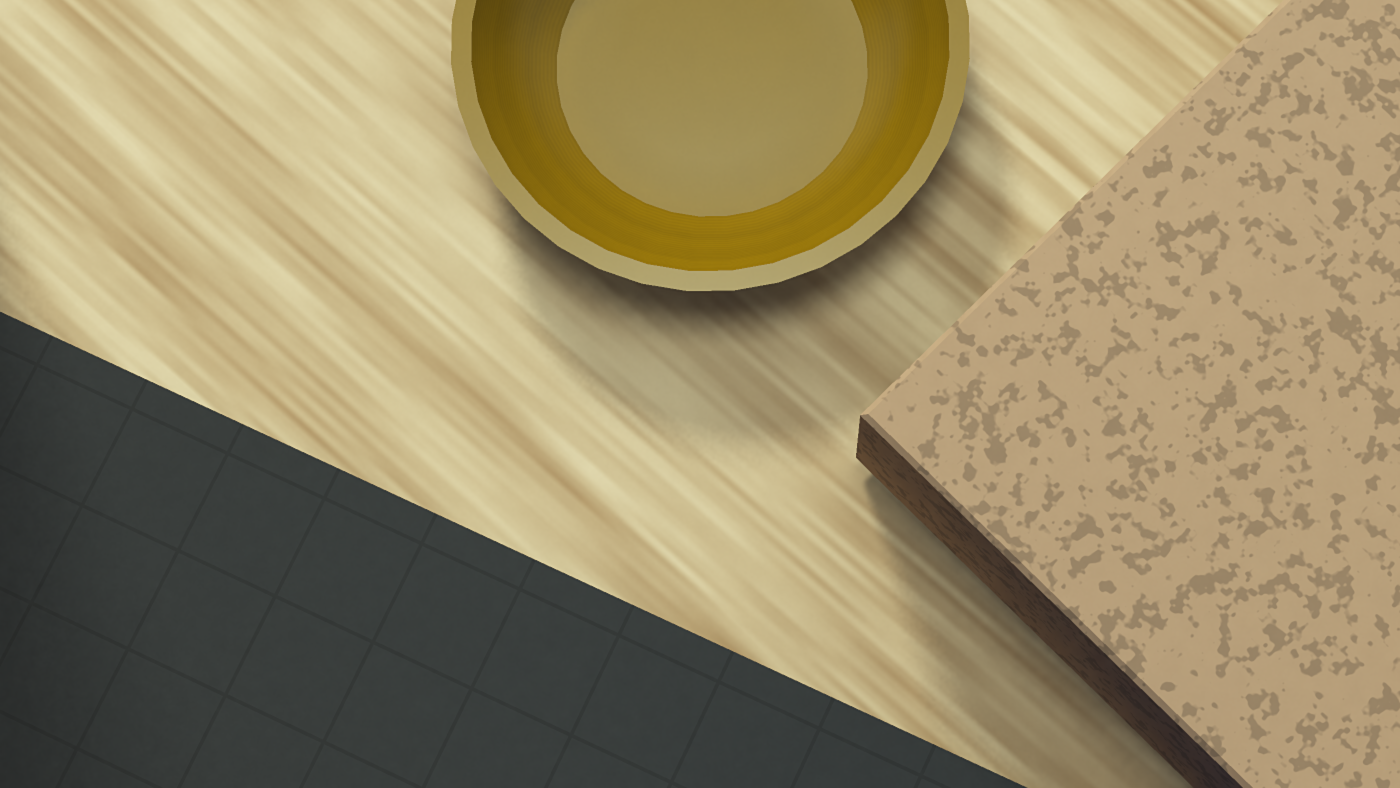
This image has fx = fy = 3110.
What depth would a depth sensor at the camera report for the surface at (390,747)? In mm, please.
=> The z-distance from the camera to the surface at (390,747) is 452 mm.
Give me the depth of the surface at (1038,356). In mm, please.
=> In camera coordinates, the surface at (1038,356) has a depth of 430 mm.
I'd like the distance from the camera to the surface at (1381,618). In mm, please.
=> The image puts the surface at (1381,618) at a depth of 421 mm.
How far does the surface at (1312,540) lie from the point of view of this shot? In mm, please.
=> The camera is separated from the surface at (1312,540) by 423 mm.
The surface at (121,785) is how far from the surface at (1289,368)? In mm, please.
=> Taking depth into account, the surface at (1289,368) and the surface at (121,785) are 178 mm apart.
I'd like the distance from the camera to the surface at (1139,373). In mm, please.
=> Relative to the camera, the surface at (1139,373) sits at a depth of 429 mm.
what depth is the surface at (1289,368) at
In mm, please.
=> The distance from the camera to the surface at (1289,368) is 428 mm.
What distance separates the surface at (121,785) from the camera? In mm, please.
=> The distance from the camera to the surface at (121,785) is 452 mm.
